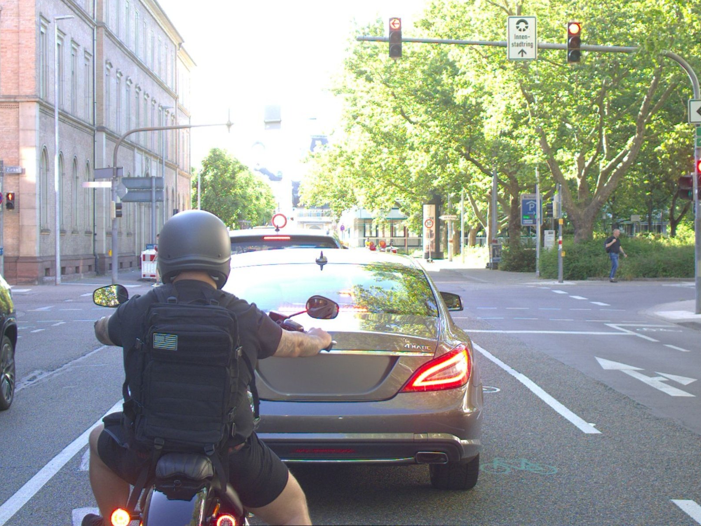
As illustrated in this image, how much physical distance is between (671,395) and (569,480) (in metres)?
5.73

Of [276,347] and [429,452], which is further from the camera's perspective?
[429,452]

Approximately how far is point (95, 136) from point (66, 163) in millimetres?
6271

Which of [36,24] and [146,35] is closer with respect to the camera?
[36,24]

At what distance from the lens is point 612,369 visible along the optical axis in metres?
17.9

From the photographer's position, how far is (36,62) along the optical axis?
48116 millimetres

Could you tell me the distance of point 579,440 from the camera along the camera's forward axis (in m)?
11.5

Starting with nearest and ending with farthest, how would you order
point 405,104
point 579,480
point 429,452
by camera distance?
point 429,452, point 579,480, point 405,104

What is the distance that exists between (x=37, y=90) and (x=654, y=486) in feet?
135

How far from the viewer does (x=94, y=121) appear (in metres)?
56.6

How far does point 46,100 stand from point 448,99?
3538 cm

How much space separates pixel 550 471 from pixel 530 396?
4.67 metres

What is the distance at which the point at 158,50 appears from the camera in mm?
76022

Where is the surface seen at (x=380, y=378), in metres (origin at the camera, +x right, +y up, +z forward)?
(0.16, -0.61, 8.00)

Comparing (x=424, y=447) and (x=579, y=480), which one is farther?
(x=579, y=480)

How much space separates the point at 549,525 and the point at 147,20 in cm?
6504

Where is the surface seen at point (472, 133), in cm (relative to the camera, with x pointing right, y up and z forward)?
(586, 623, 7252)

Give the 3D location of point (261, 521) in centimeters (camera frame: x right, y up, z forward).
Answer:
(-31, -90, 529)

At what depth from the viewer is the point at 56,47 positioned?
5042 cm

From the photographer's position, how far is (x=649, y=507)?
8644 millimetres

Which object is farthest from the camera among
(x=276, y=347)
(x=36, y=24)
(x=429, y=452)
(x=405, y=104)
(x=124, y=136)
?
(x=405, y=104)

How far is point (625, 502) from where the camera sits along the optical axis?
29.2 feet

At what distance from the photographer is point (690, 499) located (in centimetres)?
896
